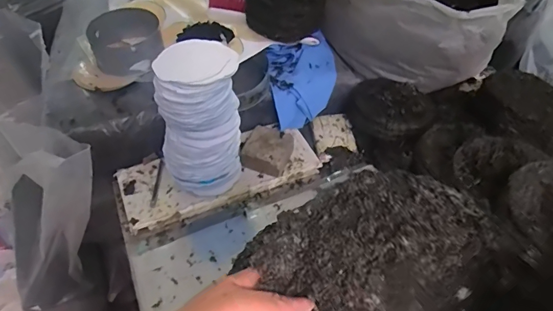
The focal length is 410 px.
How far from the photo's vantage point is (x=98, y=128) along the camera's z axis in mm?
926

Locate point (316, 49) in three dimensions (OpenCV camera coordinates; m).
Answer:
(0.101, -0.268, 1.026)

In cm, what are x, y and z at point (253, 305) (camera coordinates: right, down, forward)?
(-1.6, 10.2, 27.7)

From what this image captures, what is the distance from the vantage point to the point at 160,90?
695 millimetres

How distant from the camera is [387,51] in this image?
1048mm

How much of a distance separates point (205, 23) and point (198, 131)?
41.3 cm

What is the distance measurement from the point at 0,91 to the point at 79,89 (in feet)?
1.641

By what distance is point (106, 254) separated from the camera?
103.6 centimetres

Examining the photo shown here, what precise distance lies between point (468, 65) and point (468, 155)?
39.8cm

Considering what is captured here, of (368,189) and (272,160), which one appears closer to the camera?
(368,189)

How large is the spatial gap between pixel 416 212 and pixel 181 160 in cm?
57.4

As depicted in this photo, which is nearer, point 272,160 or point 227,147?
point 227,147

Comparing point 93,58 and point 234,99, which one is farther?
point 93,58

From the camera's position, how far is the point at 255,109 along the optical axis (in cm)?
98.9

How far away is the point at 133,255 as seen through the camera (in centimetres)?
81.2

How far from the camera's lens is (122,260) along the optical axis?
41.22 inches

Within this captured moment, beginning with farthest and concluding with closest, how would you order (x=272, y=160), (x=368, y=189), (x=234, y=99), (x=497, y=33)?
(x=497, y=33) > (x=272, y=160) > (x=234, y=99) > (x=368, y=189)

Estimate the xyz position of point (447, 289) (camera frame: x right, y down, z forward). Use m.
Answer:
(0.126, 0.099, 0.301)

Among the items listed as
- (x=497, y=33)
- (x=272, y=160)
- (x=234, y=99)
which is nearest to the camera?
(x=234, y=99)

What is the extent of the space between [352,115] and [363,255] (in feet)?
2.321

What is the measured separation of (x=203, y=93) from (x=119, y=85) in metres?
0.414

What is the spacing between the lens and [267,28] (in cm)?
97.2

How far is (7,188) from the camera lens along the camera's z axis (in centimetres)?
90.5
